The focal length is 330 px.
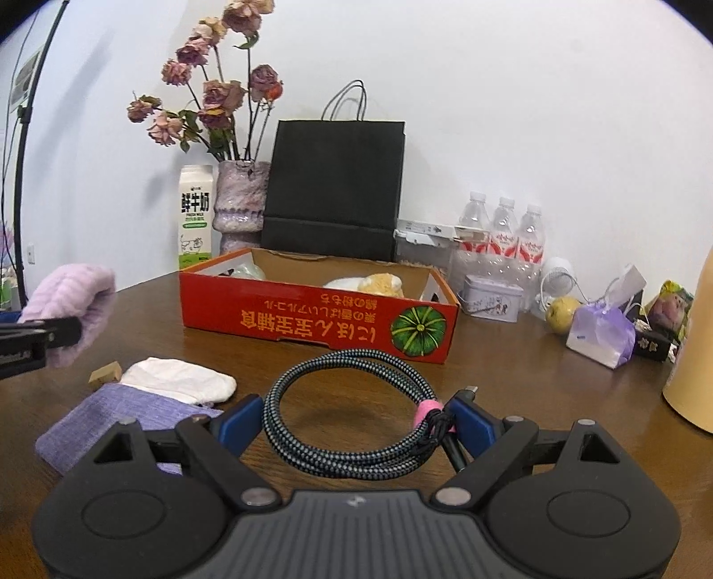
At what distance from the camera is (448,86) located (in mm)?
554

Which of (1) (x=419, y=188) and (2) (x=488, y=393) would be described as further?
(1) (x=419, y=188)

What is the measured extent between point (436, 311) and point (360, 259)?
0.808 ft

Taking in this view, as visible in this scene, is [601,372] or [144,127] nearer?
[601,372]

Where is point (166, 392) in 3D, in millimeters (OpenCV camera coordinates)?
(-152, 56, 228)

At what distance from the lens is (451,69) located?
0.54 metres

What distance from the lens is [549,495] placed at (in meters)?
0.05

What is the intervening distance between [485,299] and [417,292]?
12.3 centimetres

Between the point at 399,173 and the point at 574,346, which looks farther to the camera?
the point at 399,173

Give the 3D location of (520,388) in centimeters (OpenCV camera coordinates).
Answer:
(17.7, 7.3, 32.5)

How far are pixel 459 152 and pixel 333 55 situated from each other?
1.199ft

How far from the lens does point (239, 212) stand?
599mm

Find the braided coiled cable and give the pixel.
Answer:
(351, 414)

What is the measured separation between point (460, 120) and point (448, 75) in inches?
4.37

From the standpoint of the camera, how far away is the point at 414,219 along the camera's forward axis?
665 mm

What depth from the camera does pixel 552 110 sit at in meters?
0.52

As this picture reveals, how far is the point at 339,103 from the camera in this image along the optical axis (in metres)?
0.61

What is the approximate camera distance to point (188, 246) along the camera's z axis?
599mm
